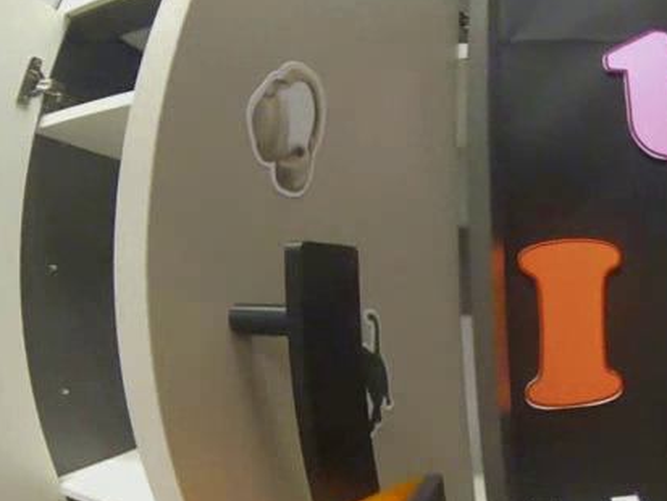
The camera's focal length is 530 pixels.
Tell me how far into the scene the surface at (x=512, y=362) sits, measured from the camera. Measure in cm. Roughly is fine. Don't use digits.

Seventy-eight centimetres.

ok so the surface at (x=640, y=440) and the surface at (x=536, y=18), which one is further away from the camera in this shot

The surface at (x=536, y=18).

What is the depth value of the surface at (x=524, y=181)? Measure in cm. Roughly is fine. Don't use digits.

Eighty-three centimetres.

Does the surface at (x=632, y=39) lie farther from the camera than the surface at (x=486, y=209)? (yes/no)

Yes.

how far is it the surface at (x=512, y=362) to the surface at (x=640, y=440)
Measure in cm. Roughly is fine. Don't use digits.

Twenty-eight centimetres.

What's the distance from my viewpoint to the surface at (x=617, y=419)? Measure in cm. Roughly is fine. Don't use digits.

Seventy-three centimetres.

dist the surface at (x=632, y=39) to the surface at (x=536, y=18)? Measure in cm. Roughly is fine. Don't use digits.

Twenty centimetres.

